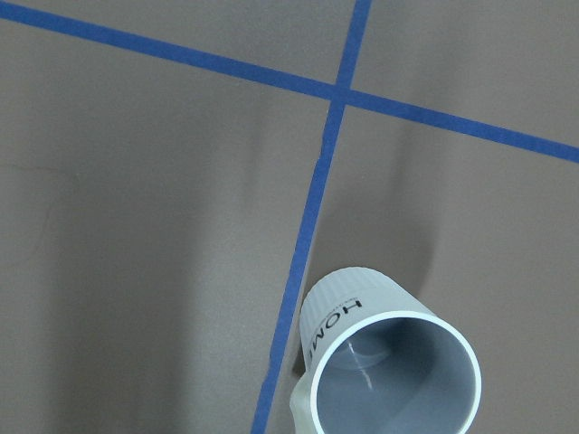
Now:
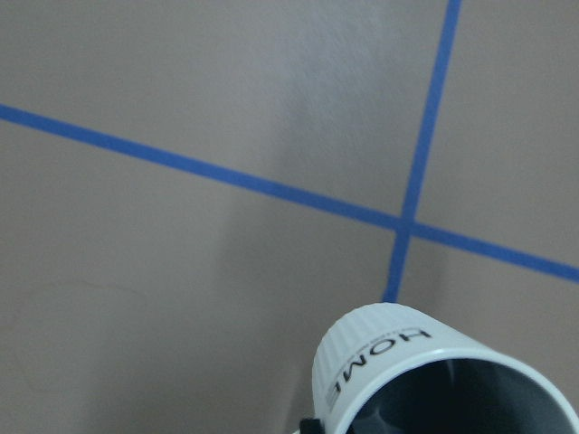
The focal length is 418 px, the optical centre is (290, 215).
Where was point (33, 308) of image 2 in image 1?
out of view
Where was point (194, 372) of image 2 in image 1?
[136, 246]
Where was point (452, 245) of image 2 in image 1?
[389, 113]
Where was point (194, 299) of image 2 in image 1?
[128, 178]
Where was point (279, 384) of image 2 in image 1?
[218, 253]
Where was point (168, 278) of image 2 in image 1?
[99, 159]
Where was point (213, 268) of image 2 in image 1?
[143, 147]
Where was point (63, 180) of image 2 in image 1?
out of view
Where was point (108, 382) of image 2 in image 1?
[56, 259]
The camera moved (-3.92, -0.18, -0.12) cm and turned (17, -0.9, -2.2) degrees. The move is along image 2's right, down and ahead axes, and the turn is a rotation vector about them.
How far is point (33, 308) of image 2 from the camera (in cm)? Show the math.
Same point in image 1: out of view, so can't triangulate
Depth by eye ≈ 26.1 cm
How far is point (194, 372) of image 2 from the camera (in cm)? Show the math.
Same point in image 1: (136, 246)
Lens distortion: small
Without the rotation = (136, 246) rotated by (-17, 0.9, 2.2) degrees = (130, 370)
Disparity in x = 130 − 194 = -64 px
Pixels from centre = 130 − 290 = -160 px
Depth = (focal length × move right − pixels from centre × move ahead) / disparity = (418 × (-3.92) − (-160) × (-0.12)) / (-64) = (-1638.56 − 19.2) / (-64) = -1657.76 / (-64) = 25.9 cm
